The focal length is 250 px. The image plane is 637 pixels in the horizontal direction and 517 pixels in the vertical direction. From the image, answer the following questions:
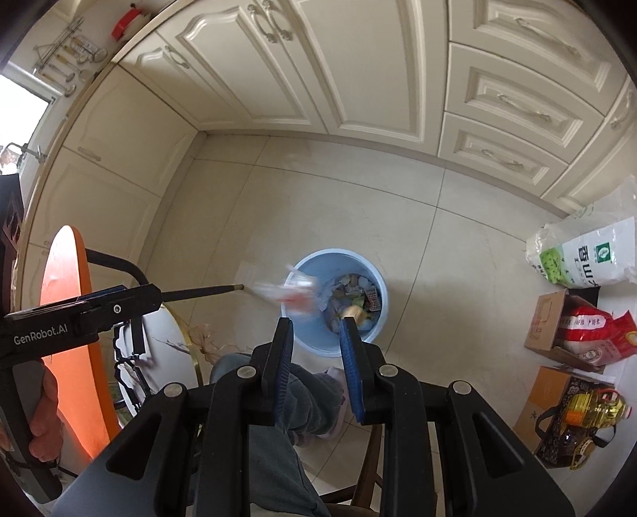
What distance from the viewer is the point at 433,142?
65.0 centimetres

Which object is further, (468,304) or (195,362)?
(468,304)

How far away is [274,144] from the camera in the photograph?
1.045m

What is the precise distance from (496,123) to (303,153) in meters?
0.762

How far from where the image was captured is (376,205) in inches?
32.94

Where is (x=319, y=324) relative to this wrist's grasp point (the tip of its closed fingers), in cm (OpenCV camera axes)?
(1.7, 15.5, 60.1)

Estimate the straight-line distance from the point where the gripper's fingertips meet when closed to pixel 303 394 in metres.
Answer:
0.449

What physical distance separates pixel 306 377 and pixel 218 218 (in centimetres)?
80.7

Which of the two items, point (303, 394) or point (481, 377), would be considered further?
point (481, 377)

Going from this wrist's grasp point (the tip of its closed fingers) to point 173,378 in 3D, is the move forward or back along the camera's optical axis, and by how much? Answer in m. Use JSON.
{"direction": "forward", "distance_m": 0.278}

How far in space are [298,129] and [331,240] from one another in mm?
486

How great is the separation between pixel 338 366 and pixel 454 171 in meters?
0.816

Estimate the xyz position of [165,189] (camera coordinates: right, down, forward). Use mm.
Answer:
(-815, -397, 1137)

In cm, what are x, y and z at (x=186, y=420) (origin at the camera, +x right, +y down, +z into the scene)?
(-4.2, 5.3, 6.0)

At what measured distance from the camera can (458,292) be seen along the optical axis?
0.691m

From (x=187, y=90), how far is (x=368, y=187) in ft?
2.933

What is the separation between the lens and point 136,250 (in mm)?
1088

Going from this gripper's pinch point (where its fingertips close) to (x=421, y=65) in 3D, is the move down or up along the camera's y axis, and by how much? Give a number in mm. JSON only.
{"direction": "up", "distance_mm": 487}

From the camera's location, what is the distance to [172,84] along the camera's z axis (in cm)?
73.5

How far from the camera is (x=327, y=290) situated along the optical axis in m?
0.779

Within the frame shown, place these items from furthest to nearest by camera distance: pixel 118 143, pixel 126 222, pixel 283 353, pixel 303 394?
pixel 126 222, pixel 118 143, pixel 303 394, pixel 283 353

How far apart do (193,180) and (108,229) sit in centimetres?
53.9

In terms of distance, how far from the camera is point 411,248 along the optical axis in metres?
0.770

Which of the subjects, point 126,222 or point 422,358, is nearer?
point 422,358

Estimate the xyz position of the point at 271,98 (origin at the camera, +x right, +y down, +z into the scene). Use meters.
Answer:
(-0.151, -0.593, 0.742)

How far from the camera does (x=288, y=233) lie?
3.037 ft

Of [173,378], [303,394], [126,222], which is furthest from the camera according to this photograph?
[126,222]
